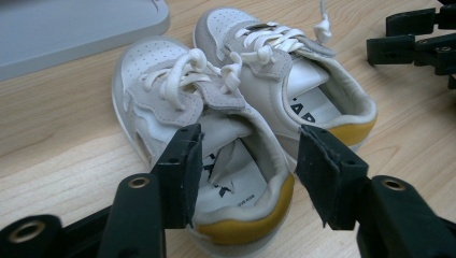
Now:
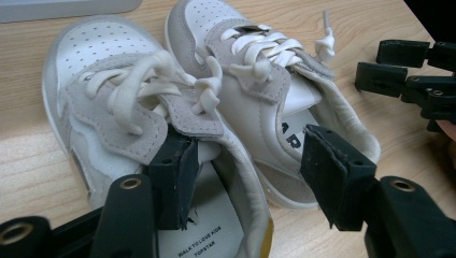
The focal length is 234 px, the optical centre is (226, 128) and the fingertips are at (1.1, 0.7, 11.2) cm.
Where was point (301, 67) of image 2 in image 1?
[303, 50]
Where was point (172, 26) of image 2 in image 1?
[198, 35]
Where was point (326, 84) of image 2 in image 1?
[328, 62]
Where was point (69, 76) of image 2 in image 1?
[131, 81]
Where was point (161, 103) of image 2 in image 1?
[197, 89]
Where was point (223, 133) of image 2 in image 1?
[244, 106]
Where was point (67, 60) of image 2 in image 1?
[128, 71]
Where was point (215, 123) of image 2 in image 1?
[238, 99]
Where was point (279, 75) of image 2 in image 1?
[281, 57]
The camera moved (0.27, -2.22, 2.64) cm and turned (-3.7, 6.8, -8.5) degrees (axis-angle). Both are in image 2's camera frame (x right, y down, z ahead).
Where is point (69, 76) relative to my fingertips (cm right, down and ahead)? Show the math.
Match in image 1: (131, 81)
Lens distortion: small
With the camera's turn undone = (131, 81) rotated by (3.7, -6.8, 8.5) degrees = (105, 45)
Shift in x = 105 - 69 = 36 px
Pixels from centre = 105 - 226 = -121 px
Depth = (focal length * move right - pixels from centre * move ahead) / shift = (234 * 0.27 - (-121) * 2.64) / 36 = (63.18 - (-319.44)) / 36 = 382.62 / 36 = 10.6 cm
Right of the camera = (x - centre x) * depth / focal length = (69 - 226) * 10.6 / 234 = -7.1 cm
Down from the camera = (y - centre y) * depth / focal length = (76 - 128) * 10.6 / 234 = -2.4 cm
Offset = (right, down, depth) - fingertips = (-7.1, -2.4, 10.6) - (1.1, 0.7, 11.2) = (-8.2, -3.1, -0.6) cm
Between the fingers? no
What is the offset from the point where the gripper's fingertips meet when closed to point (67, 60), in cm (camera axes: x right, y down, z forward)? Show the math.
Match in image 1: (128, 71)
Lens distortion: small
With the camera's turn undone = (128, 71) rotated by (3.7, -6.8, 8.5) degrees = (103, 34)
Shift in x = 103 - 67 = 36 px
Pixels from centre = 103 - 226 = -123 px
Depth = (focal length * move right - pixels from centre * move ahead) / shift = (234 * 0.27 - (-123) * 2.64) / 36 = (63.18 - (-324.72)) / 36 = 387.9 / 36 = 10.8 cm
Right of the camera ≈ -7.5 cm
Down from the camera ≈ -3.2 cm
Offset = (right, down, depth) - fingertips = (-7.5, -3.2, 10.8) - (1.1, 0.7, 11.2) = (-8.6, -3.9, -0.4) cm
Between the fingers? no
